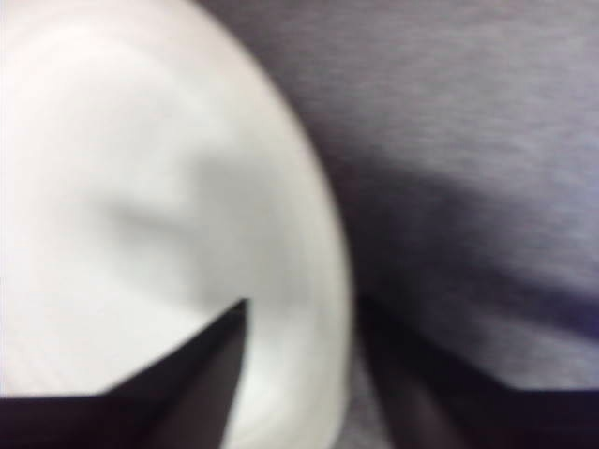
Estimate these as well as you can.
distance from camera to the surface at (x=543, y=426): 51 millimeters
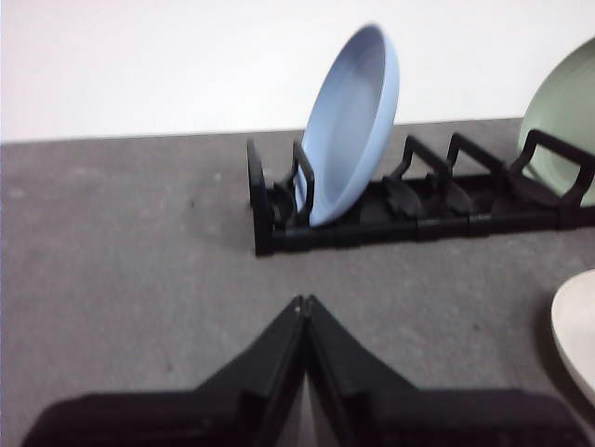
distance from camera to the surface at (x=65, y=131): 708 millimeters
